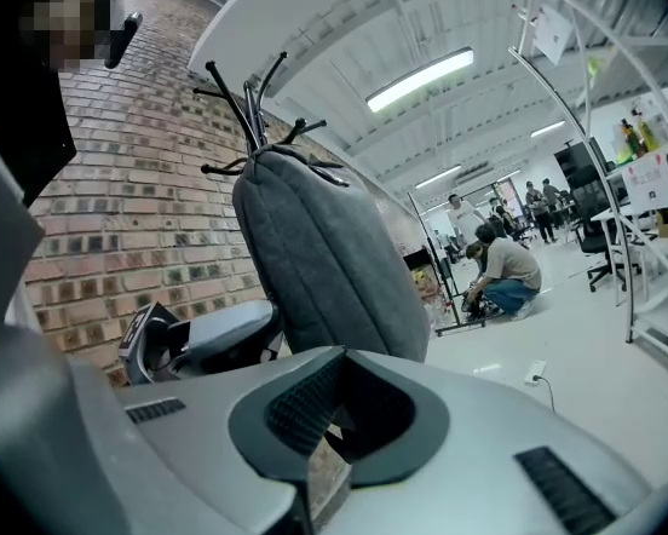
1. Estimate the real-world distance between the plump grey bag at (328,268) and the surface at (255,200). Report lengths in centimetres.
10.5 cm
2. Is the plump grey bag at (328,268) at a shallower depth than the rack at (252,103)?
Yes
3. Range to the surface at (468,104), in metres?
1.721 m
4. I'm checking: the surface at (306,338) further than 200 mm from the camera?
No
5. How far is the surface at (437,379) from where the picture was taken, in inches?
2.7 in
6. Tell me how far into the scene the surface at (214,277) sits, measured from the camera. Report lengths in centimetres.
58.7 cm
